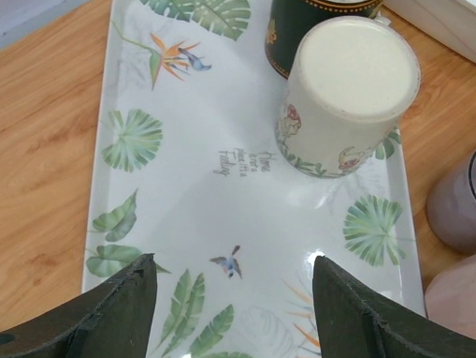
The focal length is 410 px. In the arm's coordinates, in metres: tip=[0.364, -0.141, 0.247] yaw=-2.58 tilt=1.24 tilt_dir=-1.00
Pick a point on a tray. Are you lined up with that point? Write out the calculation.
Tray: at (204, 201)
Going straight down, the gripper lands at: (234, 323)
Offset right in the image ≈ -0.032 m
Offset up in the image ≈ 0.117 m
Image right, in the arm's axes = (cos(yaw), sin(yaw)) = (cos(-2.58), sin(-2.58)) = (-0.846, -0.533)
Image up, in the arm's axes = (-sin(yaw), cos(yaw)) = (0.533, -0.846)
Move = offset right · image right + offset up · image up = -0.032 · (-0.846, -0.533) + 0.117 · (0.533, -0.846) = (0.089, -0.082) m
Goal = tip + move = (0.364, -0.141) + (0.089, -0.082) = (0.453, -0.223) m
Length of the move = √(0.089² + (-0.082)²) = 0.121 m
Lined up (within 0.02 m)? 0.121 ≥ 0.02, so no
